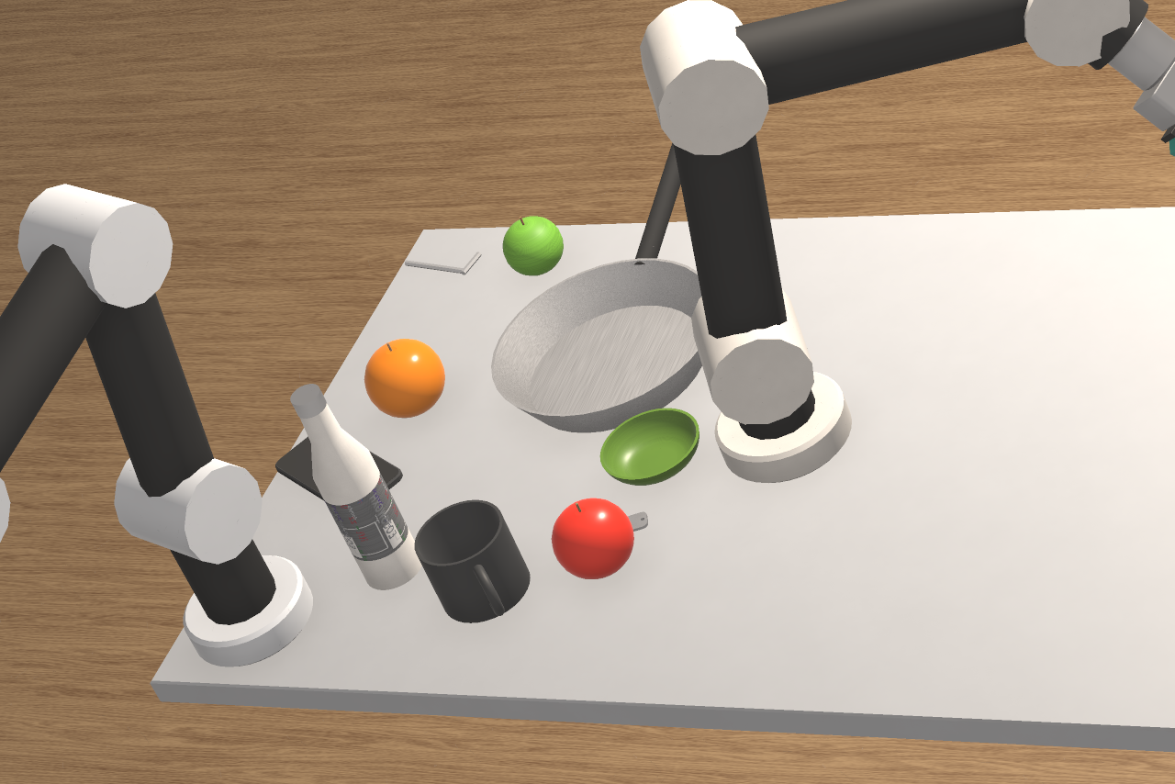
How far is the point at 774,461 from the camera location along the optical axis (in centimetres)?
327.1

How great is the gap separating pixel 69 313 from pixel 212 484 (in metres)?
0.250

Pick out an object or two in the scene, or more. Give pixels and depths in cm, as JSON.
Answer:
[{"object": "bottle", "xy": [356, 496], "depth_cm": 329.8}, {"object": "pan", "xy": [606, 336], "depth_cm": 355.7}]

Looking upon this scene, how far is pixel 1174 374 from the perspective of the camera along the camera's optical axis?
3218 mm

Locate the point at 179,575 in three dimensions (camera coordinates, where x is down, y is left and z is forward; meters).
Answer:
(0.247, 0.550, 4.663)

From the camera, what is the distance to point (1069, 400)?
10.628 feet

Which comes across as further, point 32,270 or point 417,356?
point 417,356

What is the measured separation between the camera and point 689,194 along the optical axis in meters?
3.133

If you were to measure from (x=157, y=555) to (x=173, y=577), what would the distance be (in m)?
0.064

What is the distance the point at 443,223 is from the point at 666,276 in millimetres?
1575

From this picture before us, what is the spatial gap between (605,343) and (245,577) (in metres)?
0.470

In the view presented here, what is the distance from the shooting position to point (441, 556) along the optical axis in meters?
3.325

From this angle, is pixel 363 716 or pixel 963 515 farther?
pixel 363 716

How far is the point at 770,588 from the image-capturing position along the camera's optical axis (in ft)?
10.438

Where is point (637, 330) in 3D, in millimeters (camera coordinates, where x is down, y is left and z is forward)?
(-64, -51, 3548)

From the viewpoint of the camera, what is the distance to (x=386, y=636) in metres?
3.318

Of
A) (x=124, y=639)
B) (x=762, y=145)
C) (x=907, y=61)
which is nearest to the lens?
(x=907, y=61)

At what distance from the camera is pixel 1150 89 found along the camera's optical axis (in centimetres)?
318.9
